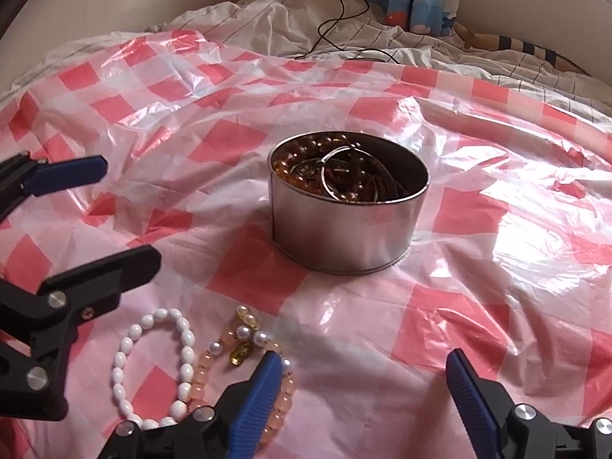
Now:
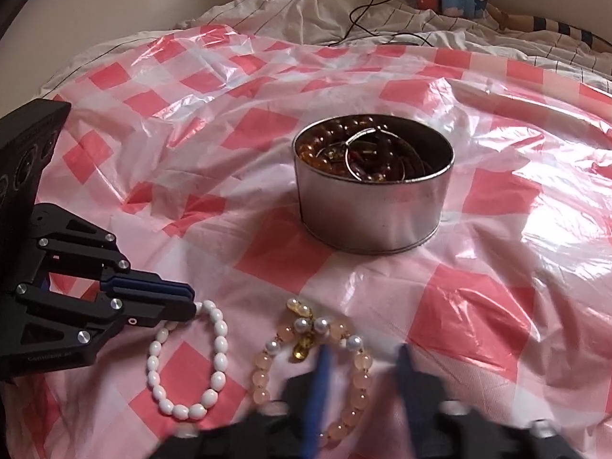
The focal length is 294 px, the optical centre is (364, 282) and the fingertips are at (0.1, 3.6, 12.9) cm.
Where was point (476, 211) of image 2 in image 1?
[446, 231]
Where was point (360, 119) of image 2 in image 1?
[333, 136]
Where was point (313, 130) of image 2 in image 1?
[286, 145]
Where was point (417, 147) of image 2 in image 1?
[390, 167]
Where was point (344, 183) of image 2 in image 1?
[321, 202]
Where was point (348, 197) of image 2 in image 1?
[325, 217]
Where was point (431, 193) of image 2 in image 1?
[408, 214]
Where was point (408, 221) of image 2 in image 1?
[384, 241]
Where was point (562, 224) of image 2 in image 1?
[530, 242]
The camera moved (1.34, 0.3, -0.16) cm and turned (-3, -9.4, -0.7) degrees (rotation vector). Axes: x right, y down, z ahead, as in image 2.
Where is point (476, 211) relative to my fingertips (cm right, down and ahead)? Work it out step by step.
Same point in image 1: (446, 231)
Lens distortion: too large to triangulate
Estimated depth ≈ 18.0 cm
Right of the camera ≈ 7.4 cm
Down from the camera ≈ -4.7 cm
From the fingertips = (right, down, depth) - fingertips = (7.4, -4.7, 18.0) - (0.1, 3.6, 12.9) = (7.3, -8.3, 5.1) cm
Would the fingertips close on that exact spot? no
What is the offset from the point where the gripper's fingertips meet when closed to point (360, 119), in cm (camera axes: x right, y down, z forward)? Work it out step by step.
Same point in image 1: (333, 136)
Lens distortion: too large to triangulate
Estimated depth ≈ 18.9 cm
Right of the camera ≈ -0.3 cm
Down from the camera ≈ -11.9 cm
From the fingertips = (right, down, depth) - fingertips = (-0.3, -11.9, 18.9) - (0.1, 3.6, 12.9) = (-0.4, -15.5, 6.0) cm
Would the fingertips close on that exact spot? no
